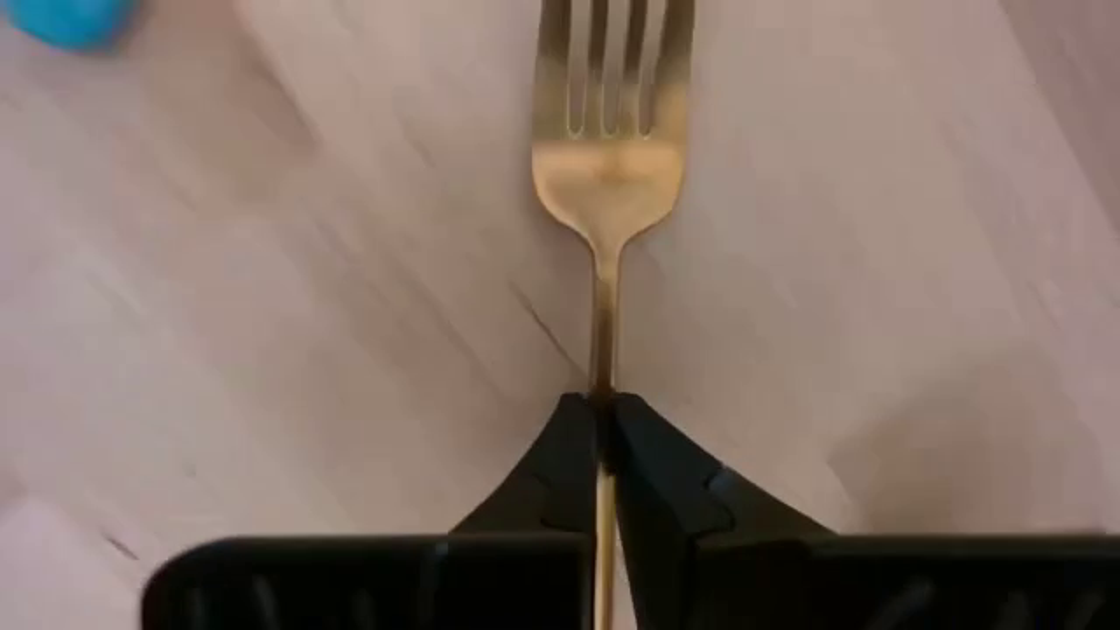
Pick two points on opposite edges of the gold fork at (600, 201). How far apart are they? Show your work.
True size ≈ 2.3 cm
Endpoints: (542, 198), (673, 206)
Size in the image = √((673 − 542)² + (206 − 198)²) = 131 px
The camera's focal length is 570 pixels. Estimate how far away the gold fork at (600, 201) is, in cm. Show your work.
Distance from the camera = focal length × true size / size in the image = 570 × 2.3 / 131 = 10.0 cm
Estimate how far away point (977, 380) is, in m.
0.109
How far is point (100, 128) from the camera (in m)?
0.099
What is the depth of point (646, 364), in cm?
10.8
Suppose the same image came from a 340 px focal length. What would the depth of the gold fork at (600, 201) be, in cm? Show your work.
Distance from the camera = focal length × true size / size in the image = 340 × 2.3 / 131 = 6.0 cm
